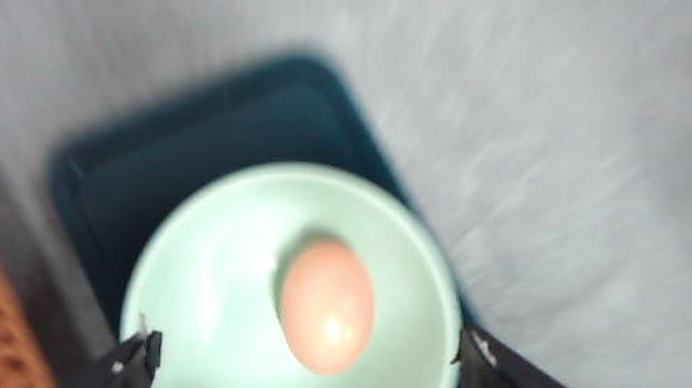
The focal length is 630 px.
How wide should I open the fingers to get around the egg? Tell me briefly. Approximately 0.046 m.
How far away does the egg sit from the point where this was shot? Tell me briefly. I'd estimate 0.309 m.
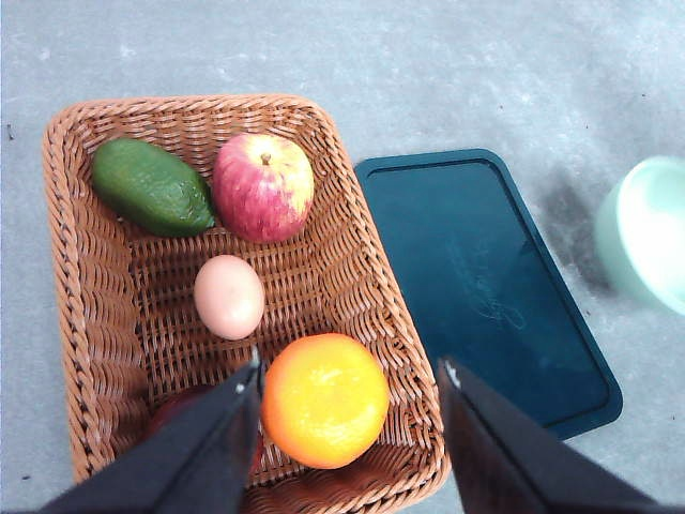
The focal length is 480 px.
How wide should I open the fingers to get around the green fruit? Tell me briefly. Approximately 0.052 m.
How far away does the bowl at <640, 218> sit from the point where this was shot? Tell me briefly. I'd estimate 0.506 m.
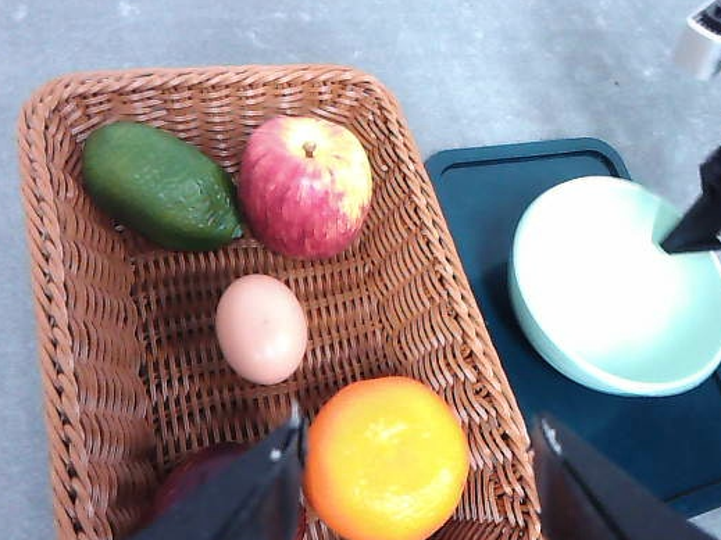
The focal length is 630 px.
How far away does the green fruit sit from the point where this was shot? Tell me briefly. I'd estimate 0.311 m.
